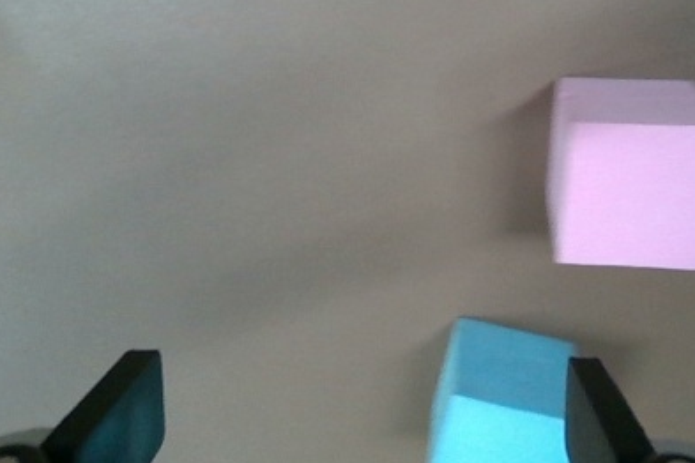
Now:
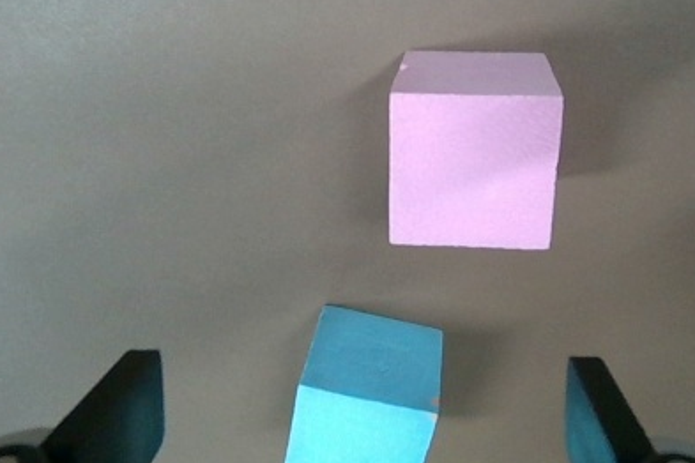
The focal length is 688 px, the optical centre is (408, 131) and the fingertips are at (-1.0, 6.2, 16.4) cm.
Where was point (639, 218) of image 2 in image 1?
out of view
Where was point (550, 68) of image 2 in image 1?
out of view
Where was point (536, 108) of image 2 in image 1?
out of view
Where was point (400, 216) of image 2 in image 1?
[570, 237]
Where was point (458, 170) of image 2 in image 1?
[629, 196]
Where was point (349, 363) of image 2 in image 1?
[495, 373]
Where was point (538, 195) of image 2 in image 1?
out of view
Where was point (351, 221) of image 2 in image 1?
[496, 237]
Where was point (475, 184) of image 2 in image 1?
[643, 209]
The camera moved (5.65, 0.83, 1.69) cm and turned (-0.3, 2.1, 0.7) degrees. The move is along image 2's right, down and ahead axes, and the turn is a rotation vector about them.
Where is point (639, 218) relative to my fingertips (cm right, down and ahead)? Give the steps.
In image 1: out of view, so can't triangulate
Estimated depth ≈ 31.5 cm
Right of the camera = (x − centre x) × depth / focal length = (639 − 408) × 31.5 / 688 = 10.6 cm
Down from the camera = (y − centre y) × depth / focal length = (218 − 131) × 31.5 / 688 = 4.0 cm
From the fingertips = (right, down, depth) − fingertips = (10.6, 4.0, 31.5) − (-1.0, 6.2, 16.4) = (11.6, -2.2, 15.1) cm
Between the fingers? no
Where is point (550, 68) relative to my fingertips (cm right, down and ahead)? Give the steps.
In image 1: out of view, so can't triangulate
Estimated depth ≈ 29.3 cm
Right of the camera = (x − centre x) × depth / focal length = (550 − 408) × 29.3 / 688 = 6.0 cm
Down from the camera = (y − centre y) × depth / focal length = (68 − 131) × 29.3 / 688 = -2.7 cm
From the fingertips = (right, down, depth) − fingertips = (6.0, -2.7, 29.3) − (-1.0, 6.2, 16.4) = (7.0, -8.9, 12.9) cm
Between the fingers? no
